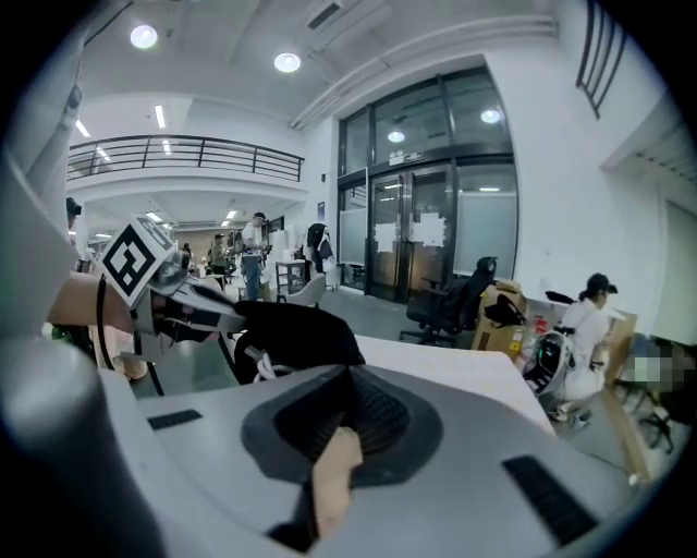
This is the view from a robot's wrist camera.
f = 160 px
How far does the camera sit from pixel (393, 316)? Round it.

252 centimetres

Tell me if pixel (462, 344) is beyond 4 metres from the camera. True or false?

false

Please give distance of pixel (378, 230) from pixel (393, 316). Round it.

167 centimetres

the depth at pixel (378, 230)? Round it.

312 centimetres

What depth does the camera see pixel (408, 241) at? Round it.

273 centimetres

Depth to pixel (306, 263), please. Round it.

386 centimetres

